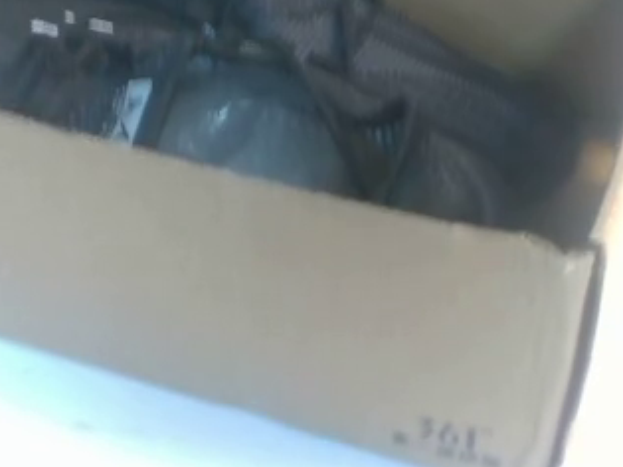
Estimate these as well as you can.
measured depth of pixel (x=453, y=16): 52.4 cm
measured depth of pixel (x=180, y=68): 41.1 cm
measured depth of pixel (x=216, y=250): 35.7 cm
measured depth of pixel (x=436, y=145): 41.8 cm
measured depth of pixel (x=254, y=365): 39.7 cm
